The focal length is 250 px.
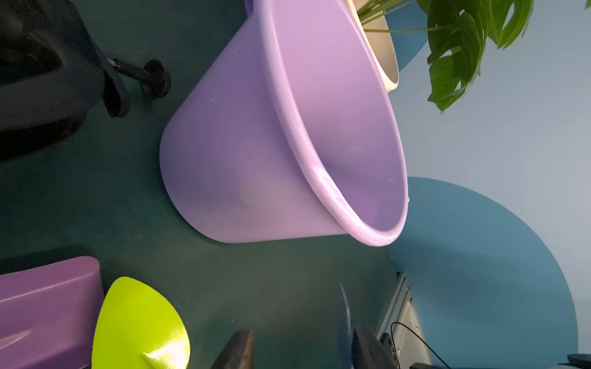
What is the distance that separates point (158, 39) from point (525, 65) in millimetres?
620

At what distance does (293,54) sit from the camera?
0.851 ft

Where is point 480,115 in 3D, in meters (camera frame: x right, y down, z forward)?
(0.395, -0.137, 0.525)

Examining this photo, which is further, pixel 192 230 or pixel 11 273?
pixel 192 230

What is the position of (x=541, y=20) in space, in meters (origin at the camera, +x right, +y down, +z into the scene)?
(0.445, -0.279, 0.446)

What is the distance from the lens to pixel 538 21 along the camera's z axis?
1.469ft

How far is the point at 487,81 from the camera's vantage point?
0.505m

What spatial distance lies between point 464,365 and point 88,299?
0.871 meters

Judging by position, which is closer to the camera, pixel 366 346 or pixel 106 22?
pixel 366 346

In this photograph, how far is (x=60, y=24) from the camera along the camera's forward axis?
17.0 centimetres

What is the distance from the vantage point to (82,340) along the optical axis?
0.566 ft

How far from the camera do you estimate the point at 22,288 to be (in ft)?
0.511

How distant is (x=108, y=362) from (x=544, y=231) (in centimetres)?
73.3

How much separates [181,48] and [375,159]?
251 mm

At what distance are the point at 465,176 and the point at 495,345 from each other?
41.5 cm

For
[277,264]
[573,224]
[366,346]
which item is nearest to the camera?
[366,346]

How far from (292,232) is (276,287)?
0.149 meters

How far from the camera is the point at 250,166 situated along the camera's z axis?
156 millimetres

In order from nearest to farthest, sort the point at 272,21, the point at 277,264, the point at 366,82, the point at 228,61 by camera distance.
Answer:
the point at 272,21
the point at 228,61
the point at 366,82
the point at 277,264

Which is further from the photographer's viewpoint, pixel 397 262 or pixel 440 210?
pixel 397 262

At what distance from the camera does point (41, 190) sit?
7.01 inches

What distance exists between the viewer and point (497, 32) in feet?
1.311

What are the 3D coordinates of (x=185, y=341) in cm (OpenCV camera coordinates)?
(-9.3, 12.5, 21.7)
